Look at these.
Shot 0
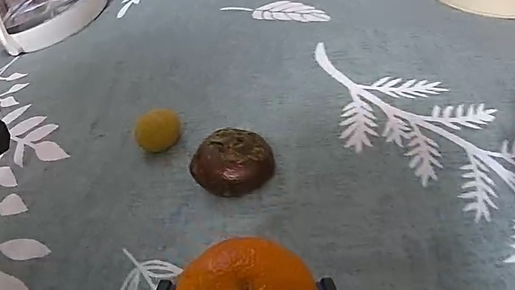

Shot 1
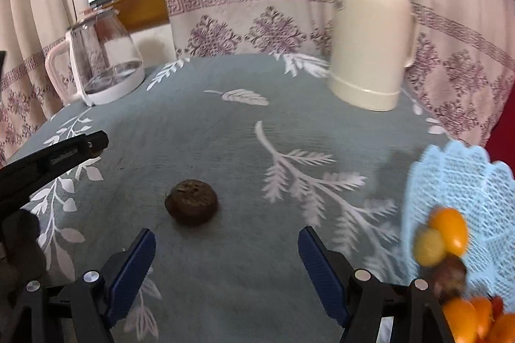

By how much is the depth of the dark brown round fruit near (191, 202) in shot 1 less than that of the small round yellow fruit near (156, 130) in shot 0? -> 0.072 metres
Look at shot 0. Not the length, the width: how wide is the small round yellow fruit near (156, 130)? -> 0.030 metres
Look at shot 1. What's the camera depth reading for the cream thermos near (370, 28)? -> 0.197 metres
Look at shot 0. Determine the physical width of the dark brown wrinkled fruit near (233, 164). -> 0.039 metres
